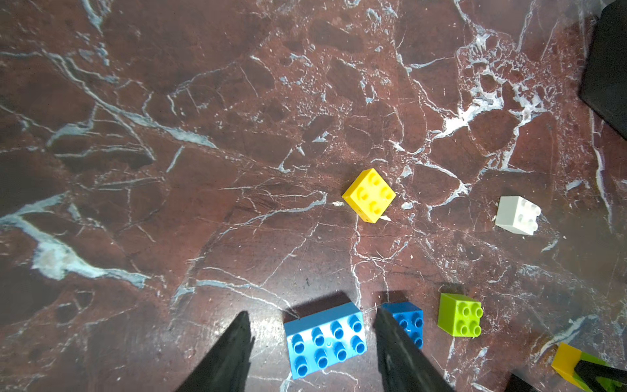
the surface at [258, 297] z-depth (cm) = 17.8
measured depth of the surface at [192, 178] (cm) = 16.7
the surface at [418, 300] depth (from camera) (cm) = 21.9
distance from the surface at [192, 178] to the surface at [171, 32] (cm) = 10.4
